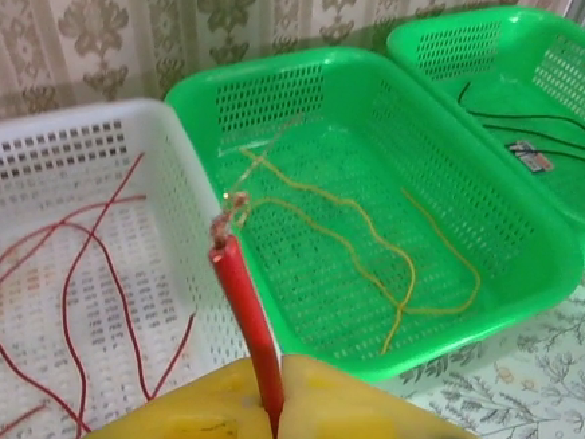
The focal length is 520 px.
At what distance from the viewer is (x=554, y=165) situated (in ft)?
2.056

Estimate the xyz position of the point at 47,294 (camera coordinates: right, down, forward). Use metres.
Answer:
(-0.222, 0.068, 0.465)

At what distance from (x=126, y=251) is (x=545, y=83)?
590 millimetres

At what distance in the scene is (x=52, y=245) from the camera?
50.2cm

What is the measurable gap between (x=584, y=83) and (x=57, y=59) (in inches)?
24.70

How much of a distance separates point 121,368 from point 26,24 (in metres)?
0.329

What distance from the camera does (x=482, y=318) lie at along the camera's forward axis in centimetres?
36.9

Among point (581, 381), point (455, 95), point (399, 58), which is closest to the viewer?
point (581, 381)

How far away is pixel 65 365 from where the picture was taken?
42.1 cm

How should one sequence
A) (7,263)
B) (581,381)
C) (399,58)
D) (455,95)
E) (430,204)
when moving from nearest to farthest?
(581,381)
(7,263)
(430,204)
(399,58)
(455,95)

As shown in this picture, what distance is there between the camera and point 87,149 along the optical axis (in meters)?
0.508

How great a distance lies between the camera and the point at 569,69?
68.1cm

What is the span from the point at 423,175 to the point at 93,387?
1.234 ft

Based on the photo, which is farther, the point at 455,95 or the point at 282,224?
the point at 455,95

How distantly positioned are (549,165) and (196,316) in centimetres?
44.6

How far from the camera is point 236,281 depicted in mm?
64

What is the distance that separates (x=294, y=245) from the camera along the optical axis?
0.523m

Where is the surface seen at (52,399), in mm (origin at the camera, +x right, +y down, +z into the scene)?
(-187, 140, 403)

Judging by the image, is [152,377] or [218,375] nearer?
[218,375]

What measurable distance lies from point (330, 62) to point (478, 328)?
1.175 ft

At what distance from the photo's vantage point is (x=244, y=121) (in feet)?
1.983

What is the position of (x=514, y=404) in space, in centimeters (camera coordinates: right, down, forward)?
(17.7, 14.8, 43.2)
